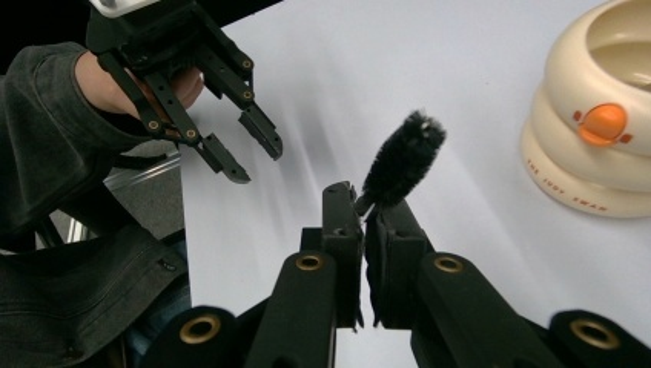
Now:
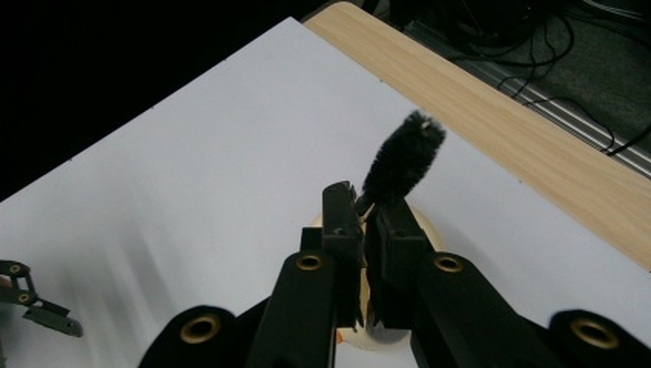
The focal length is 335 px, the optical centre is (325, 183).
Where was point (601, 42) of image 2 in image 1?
out of view
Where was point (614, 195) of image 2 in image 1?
out of view
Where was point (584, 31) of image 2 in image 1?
out of view
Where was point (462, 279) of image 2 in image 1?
on the gripper
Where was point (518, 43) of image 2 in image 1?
out of view
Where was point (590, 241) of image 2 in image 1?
out of view
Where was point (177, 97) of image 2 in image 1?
out of view
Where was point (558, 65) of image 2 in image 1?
out of view
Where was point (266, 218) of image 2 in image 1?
[454, 77]
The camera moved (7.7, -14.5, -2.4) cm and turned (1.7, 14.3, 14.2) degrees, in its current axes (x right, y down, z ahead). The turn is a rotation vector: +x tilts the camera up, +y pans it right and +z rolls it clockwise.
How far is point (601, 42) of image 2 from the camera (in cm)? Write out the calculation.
Same point in image 1: out of view, so can't triangulate
Estimated depth ≈ 125.8 cm
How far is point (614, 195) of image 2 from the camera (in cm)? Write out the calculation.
Same point in image 1: out of view, so can't triangulate
Estimated depth ≈ 32.9 cm
